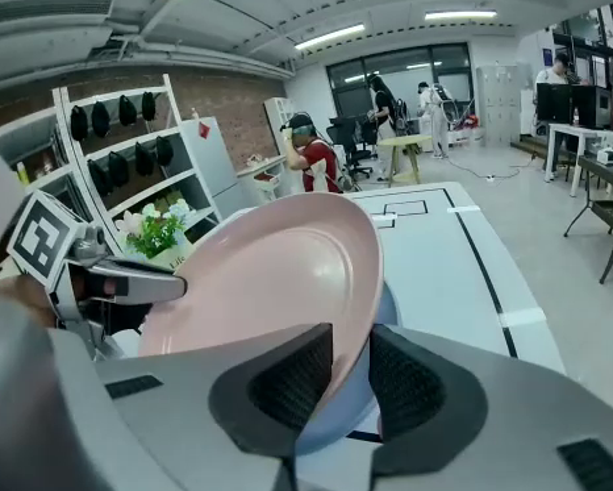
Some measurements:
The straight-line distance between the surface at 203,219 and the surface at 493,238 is 2.56m.
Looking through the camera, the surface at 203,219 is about 2.28m away.
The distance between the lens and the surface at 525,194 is 1.35m.
